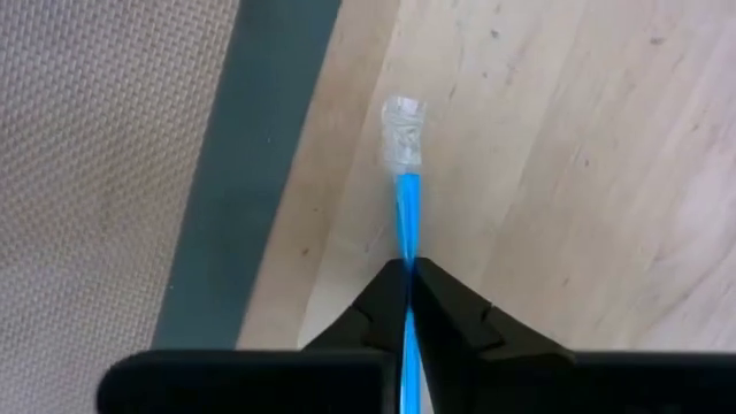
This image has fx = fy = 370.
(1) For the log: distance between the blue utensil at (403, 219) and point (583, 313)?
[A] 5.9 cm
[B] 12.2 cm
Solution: [A] 5.9 cm
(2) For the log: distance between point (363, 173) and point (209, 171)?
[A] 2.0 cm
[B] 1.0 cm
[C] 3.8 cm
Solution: [C] 3.8 cm
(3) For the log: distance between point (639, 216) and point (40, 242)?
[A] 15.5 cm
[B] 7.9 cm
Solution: [A] 15.5 cm
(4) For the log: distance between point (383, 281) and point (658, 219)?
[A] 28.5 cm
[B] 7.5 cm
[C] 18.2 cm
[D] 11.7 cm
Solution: [B] 7.5 cm
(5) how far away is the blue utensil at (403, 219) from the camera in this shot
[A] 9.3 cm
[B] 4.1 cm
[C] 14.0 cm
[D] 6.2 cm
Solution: [A] 9.3 cm
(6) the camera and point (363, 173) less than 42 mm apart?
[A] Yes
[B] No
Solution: [B] No
